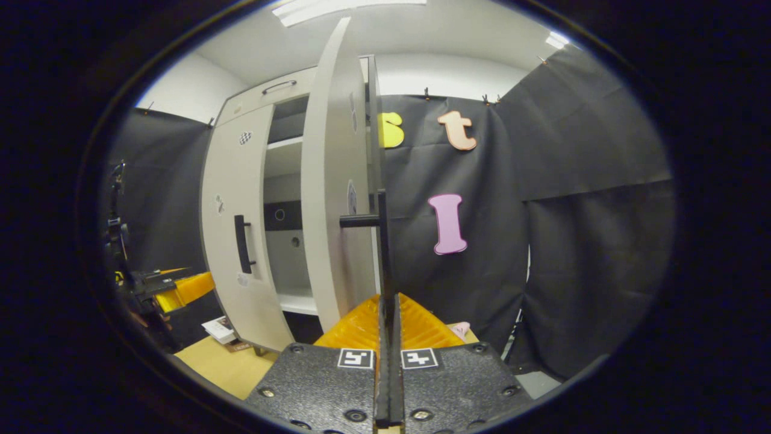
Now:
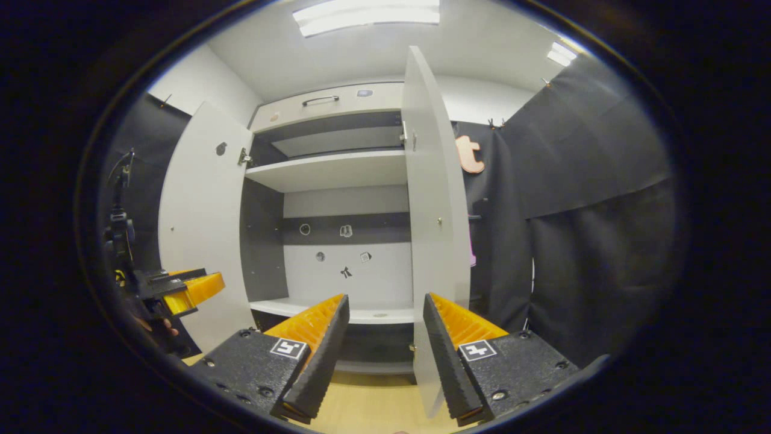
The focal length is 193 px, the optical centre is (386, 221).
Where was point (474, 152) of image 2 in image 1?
[465, 128]
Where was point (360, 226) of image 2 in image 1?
hidden
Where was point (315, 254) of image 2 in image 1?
[291, 239]
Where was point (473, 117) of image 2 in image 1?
[466, 93]
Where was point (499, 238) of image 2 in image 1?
[490, 221]
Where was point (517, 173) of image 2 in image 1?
[514, 152]
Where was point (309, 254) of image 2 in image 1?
[285, 239]
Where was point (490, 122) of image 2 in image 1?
[484, 98]
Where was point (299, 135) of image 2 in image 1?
hidden
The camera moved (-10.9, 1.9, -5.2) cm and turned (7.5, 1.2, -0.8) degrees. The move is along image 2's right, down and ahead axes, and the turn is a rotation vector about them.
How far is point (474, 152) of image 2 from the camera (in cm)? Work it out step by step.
Same point in image 1: (465, 128)
Lens distortion: too large to triangulate
Depth by eye ≈ 99.4 cm
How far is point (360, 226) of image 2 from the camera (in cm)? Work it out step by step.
Same point in image 1: hidden, so can't triangulate
Depth by eye ≈ 70.8 cm
